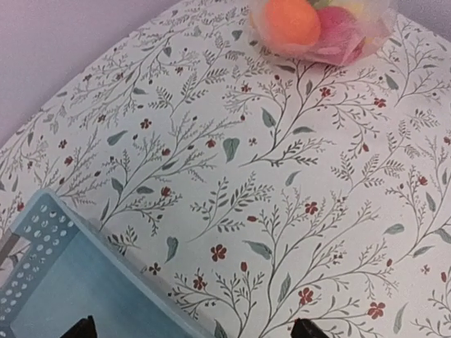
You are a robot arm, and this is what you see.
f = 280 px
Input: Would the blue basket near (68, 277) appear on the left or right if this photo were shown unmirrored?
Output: Left
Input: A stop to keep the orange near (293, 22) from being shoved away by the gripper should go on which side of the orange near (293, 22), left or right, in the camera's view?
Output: Right
